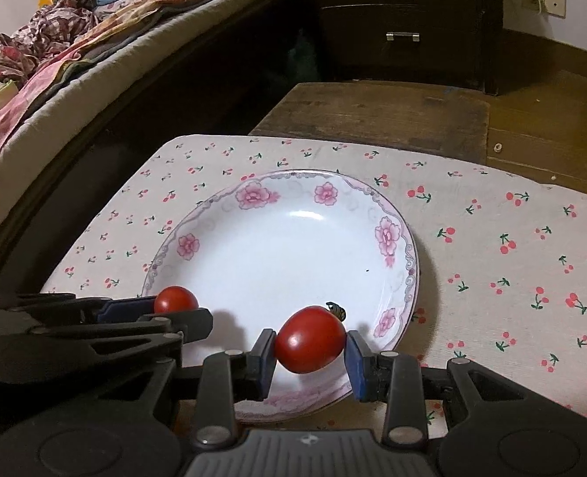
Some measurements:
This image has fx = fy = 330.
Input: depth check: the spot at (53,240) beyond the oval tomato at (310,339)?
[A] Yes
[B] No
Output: A
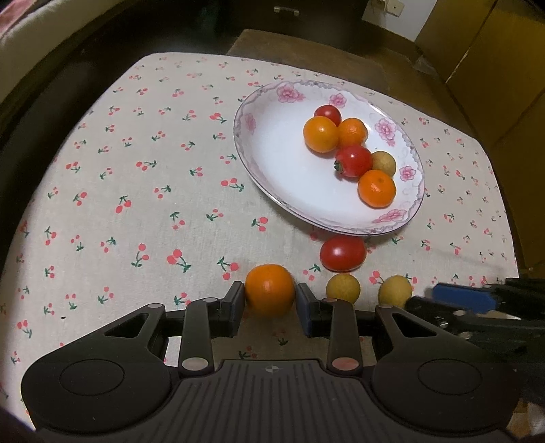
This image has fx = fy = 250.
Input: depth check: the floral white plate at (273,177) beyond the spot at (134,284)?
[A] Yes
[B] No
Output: A
